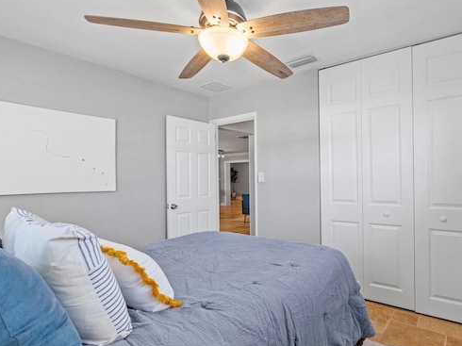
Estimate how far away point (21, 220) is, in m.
1.154
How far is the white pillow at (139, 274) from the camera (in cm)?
106.3
